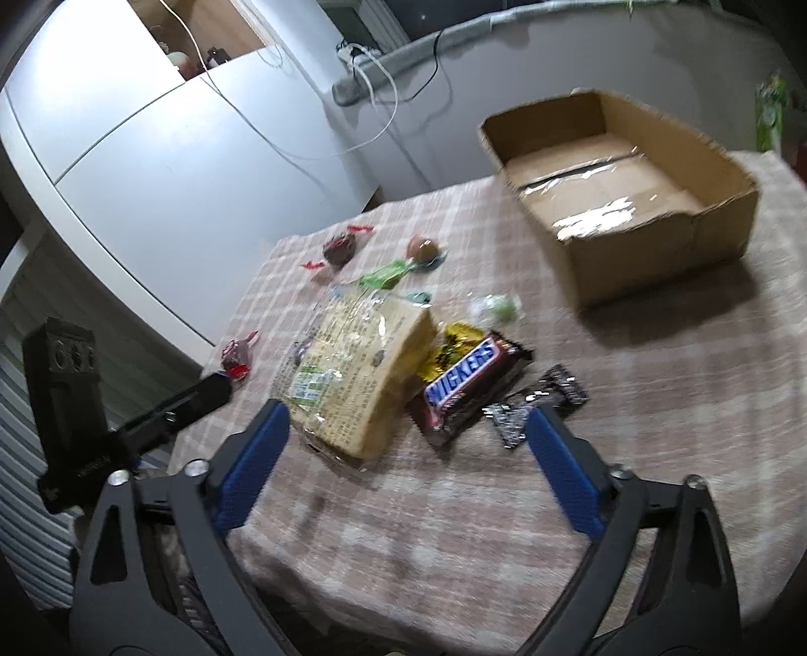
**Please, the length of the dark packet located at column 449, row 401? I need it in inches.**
I'd guess 2.8 inches.

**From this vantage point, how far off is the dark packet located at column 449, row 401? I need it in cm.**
About 15.7 centimetres from the camera.

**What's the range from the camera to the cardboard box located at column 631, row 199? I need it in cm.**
Approximately 19.3 centimetres.

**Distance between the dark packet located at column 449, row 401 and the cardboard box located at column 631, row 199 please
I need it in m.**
About 0.221 metres, straight-line.

